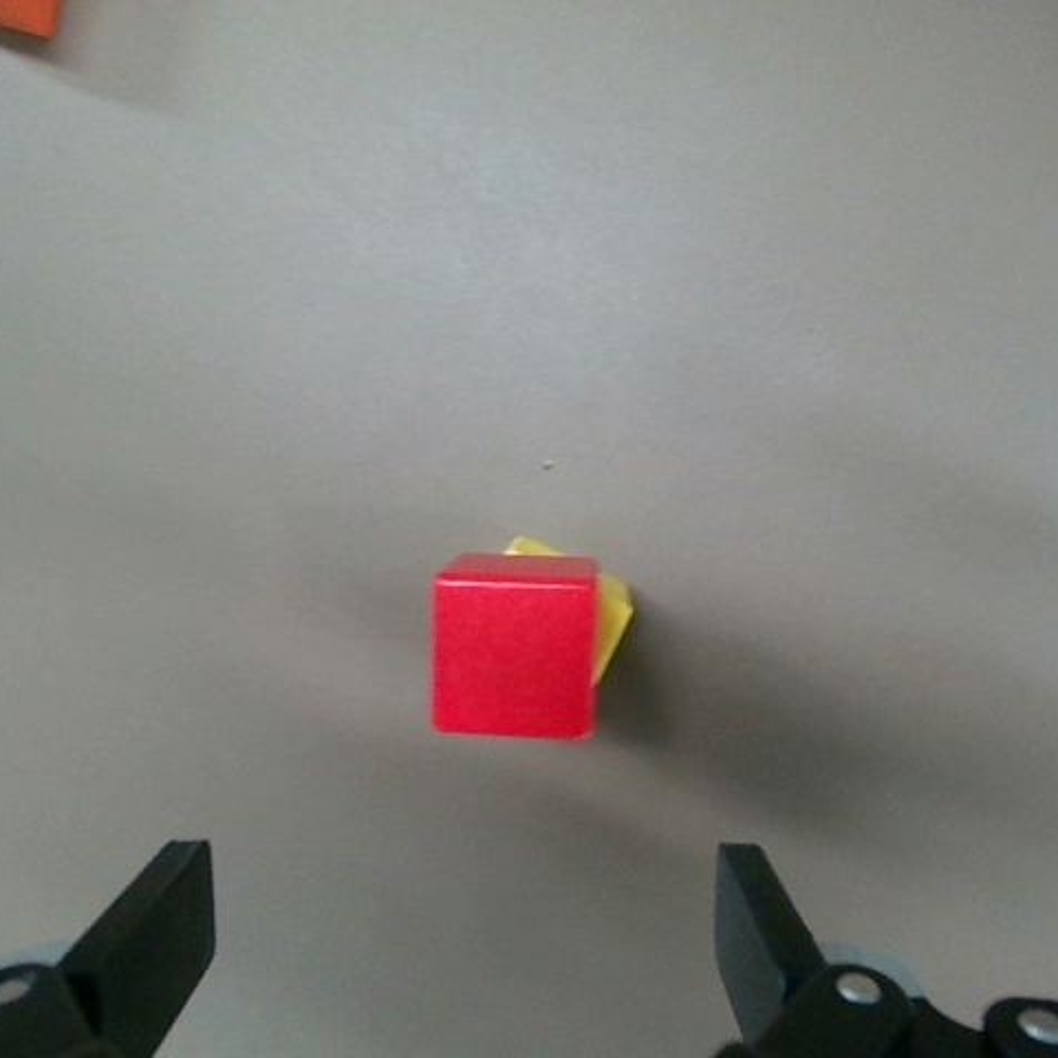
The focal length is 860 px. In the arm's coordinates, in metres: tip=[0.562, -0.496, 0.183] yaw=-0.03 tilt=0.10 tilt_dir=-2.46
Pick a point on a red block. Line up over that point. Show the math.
Red block: at (514, 644)
Going straight down, the gripper lands at: (509, 703)
Error right in the picture ≈ 0.001 m
Error up in the picture ≈ 0.018 m
Picture right, in the arm's axes = (cos(yaw), sin(yaw)) = (cos(-0.03), sin(-0.03)) = (1.000, -0.030)
Picture up, in the arm's axes = (-sin(yaw), cos(yaw)) = (0.030, 1.000)
Move = error right × picture right + error up × picture up = 0.001 × (1.000, -0.030) + 0.018 × (0.030, 1.000) = (0.002, 0.018) m
Target = tip + move = (0.562, -0.496) + (0.002, 0.018) = (0.564, -0.478) m
Length of the move = √(0.002² + 0.018²) = 0.018 m
Lined up before the move (within 0.02 m)? 0.018 < 0.02, so yes
